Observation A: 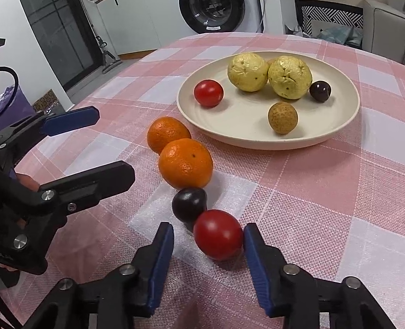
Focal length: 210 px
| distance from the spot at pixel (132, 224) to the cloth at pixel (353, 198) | 17.1 centimeters |
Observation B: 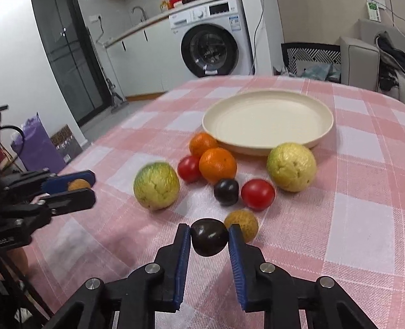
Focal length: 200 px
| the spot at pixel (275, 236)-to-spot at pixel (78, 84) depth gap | 171.6 centimeters |
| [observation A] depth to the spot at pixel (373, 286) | 8.3 centimeters |
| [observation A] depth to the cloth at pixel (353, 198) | 12.6 centimeters |
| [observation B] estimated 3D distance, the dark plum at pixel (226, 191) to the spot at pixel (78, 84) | 245.9 centimeters |
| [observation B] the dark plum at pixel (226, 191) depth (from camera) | 17.7 centimeters |
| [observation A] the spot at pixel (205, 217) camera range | 11.8 centimeters |
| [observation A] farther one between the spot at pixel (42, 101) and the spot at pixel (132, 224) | the spot at pixel (42, 101) |
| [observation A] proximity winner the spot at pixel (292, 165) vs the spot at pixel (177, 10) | the spot at pixel (292, 165) |
